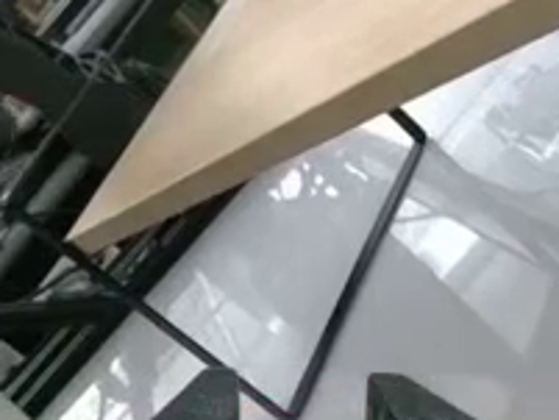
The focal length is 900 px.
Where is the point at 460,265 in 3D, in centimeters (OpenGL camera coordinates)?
(8.2, -2.6, -42.8)

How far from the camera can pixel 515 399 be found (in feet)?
1.11

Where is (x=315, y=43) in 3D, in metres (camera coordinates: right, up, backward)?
(0.011, 0.054, -0.305)

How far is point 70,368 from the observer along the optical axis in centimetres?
78.6

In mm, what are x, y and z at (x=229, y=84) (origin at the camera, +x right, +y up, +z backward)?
(-20, 49, -367)

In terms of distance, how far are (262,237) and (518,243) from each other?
0.864ft

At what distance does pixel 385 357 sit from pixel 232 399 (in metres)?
0.33

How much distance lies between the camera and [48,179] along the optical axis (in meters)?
1.10

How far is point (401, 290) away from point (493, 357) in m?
0.09

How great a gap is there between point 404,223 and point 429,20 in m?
0.27

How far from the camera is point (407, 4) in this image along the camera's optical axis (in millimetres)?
260

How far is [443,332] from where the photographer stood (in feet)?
1.32

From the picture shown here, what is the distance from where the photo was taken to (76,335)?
2.605ft

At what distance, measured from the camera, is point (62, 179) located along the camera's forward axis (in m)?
1.09

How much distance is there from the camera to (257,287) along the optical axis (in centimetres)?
59.1

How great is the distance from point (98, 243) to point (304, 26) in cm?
12.5

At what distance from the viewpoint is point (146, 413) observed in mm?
603
